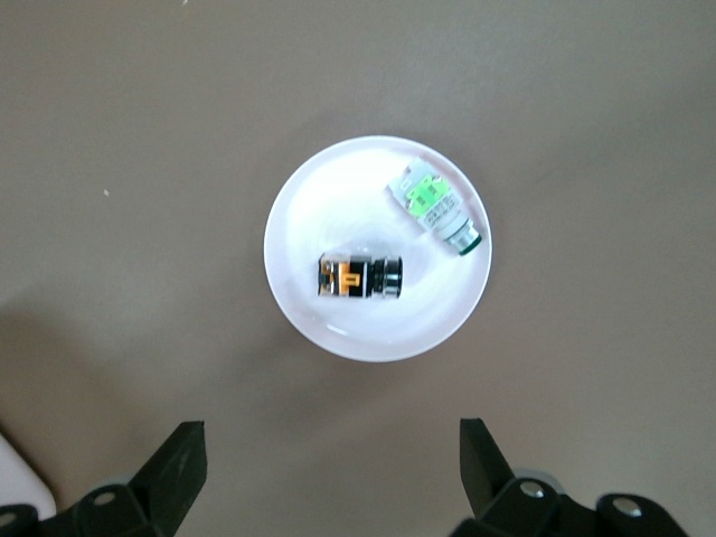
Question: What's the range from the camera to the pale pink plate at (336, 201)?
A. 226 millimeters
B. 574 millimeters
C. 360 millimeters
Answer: C

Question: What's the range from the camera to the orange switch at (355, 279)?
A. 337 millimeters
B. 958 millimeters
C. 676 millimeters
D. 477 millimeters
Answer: A

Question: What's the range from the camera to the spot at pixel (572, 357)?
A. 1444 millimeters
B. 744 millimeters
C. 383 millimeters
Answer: C

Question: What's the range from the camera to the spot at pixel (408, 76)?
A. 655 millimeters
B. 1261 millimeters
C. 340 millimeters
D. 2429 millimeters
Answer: C

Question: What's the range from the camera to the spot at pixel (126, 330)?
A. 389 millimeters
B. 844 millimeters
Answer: A

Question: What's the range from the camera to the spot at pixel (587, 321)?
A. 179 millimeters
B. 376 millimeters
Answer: B

